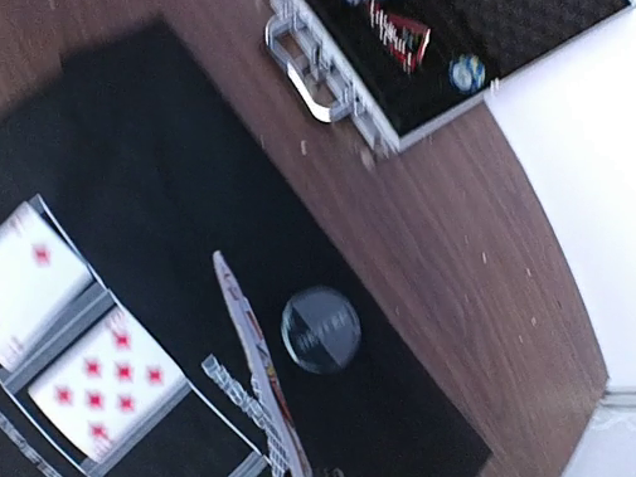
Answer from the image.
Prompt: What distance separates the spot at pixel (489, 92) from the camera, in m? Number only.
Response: 0.450

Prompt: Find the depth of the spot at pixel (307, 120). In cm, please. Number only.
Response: 35.8

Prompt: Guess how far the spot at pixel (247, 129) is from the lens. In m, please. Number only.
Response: 0.321

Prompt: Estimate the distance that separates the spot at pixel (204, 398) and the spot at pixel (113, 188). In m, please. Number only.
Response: 0.153

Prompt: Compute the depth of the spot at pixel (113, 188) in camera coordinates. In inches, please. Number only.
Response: 10.3

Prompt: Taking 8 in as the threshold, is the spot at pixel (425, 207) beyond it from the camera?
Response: yes

